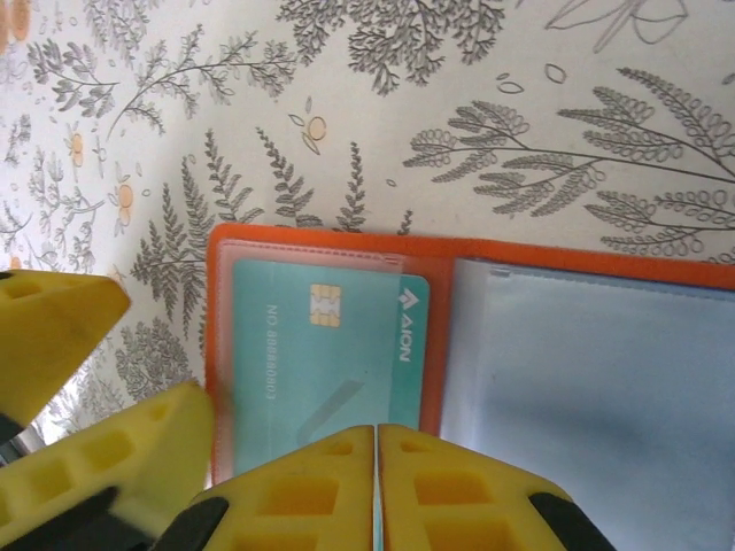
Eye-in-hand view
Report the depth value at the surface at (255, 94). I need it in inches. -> The surface at (255, 94) sits about 6.2 in away.
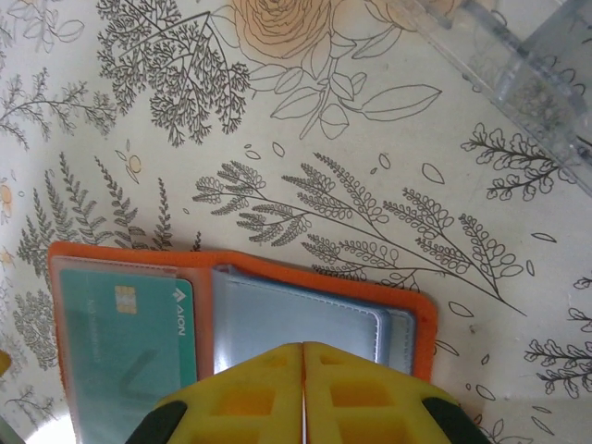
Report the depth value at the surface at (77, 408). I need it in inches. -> The surface at (77, 408) sits about 6.2 in away.
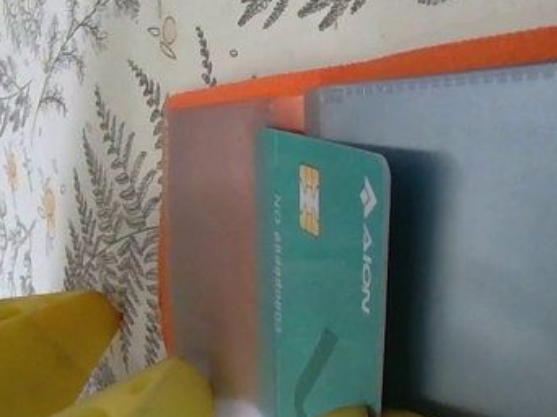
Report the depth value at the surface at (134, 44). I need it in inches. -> The surface at (134, 44) sits about 7.5 in away.
